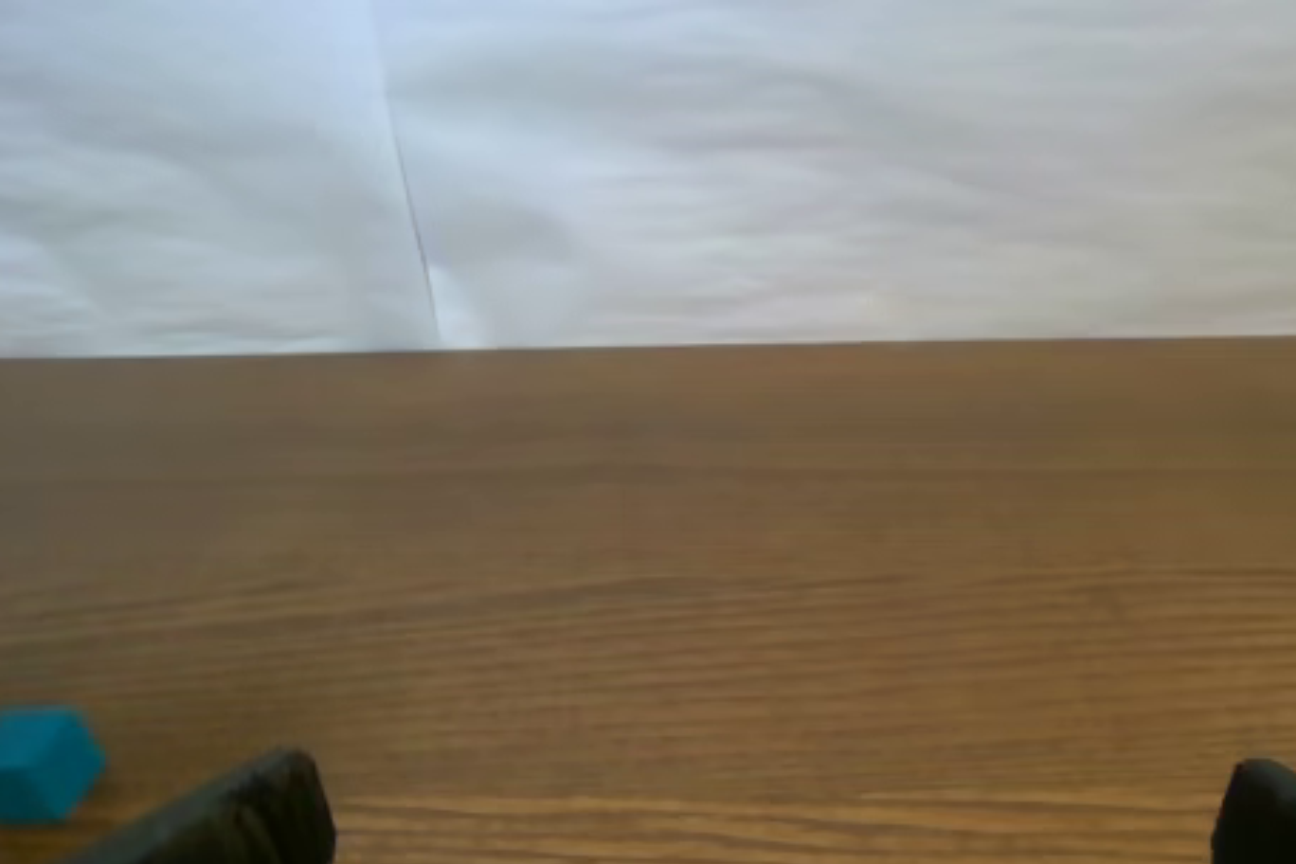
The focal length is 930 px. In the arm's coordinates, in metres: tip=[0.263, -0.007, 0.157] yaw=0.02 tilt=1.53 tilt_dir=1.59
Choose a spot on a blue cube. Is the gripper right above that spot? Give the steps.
Blue cube: pixel (27, 765)
Going straight down, the gripper lands: below the image
Error right in the image: about -0.247 m
Error up in the image: about 0.142 m
Image right, in the arm's axes = (cos(yaw), sin(yaw)) = (cos(0.02), sin(0.02)) = (1.000, 0.020)
Image up, in the arm's axes = (-sin(yaw), cos(yaw)) = (-0.020, 1.000)
Move = error right * image right + error up * image up = -0.247 * (1.000, 0.020) + 0.142 * (-0.020, 1.000) = (-0.250, 0.137) m
New position = tip + move = (0.263, -0.007) + (-0.250, 0.137) = (0.013, 0.130) m
Distance to move = sqrt((-0.250)^2 + 0.137^2) = 0.285 m
Lined up (within 0.02 m)? 0.285 >= 0.02, so no
